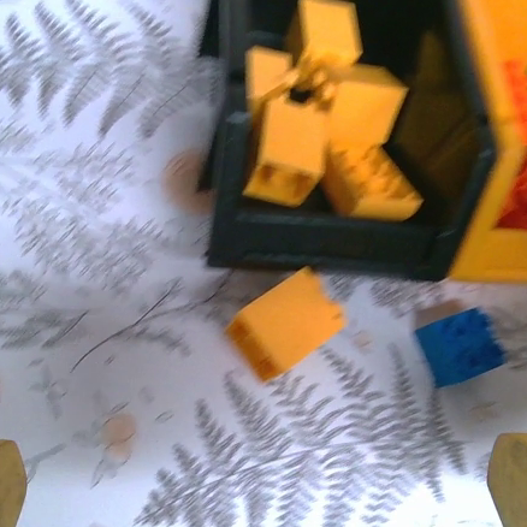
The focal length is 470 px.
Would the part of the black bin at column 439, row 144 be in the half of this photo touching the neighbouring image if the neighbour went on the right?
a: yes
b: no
a
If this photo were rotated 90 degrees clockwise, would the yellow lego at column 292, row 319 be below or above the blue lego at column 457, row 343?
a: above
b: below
a
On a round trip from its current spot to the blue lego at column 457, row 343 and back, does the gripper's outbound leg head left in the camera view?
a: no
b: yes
a
